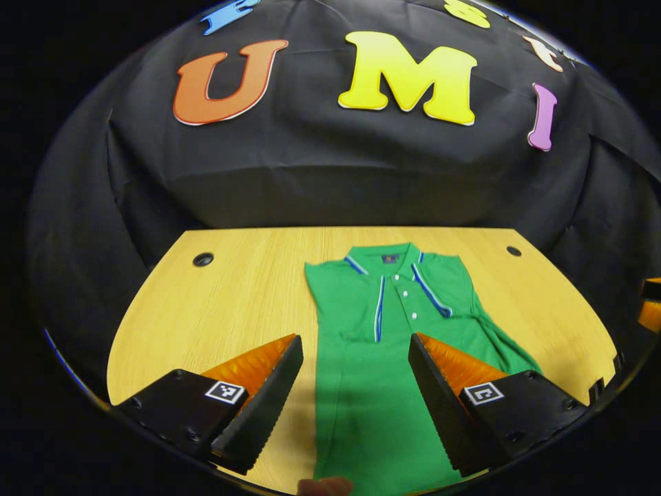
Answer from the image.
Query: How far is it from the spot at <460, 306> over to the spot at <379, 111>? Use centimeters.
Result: Looks like 47.8cm.
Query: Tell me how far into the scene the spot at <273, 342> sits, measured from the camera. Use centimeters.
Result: 13.0cm, roughly.
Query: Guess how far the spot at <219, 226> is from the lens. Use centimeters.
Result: Somewhere near 55.3cm.
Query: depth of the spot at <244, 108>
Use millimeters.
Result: Estimated at 375mm.
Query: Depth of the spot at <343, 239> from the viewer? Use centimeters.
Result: About 52.1cm from the camera.
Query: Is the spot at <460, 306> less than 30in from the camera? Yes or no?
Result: yes
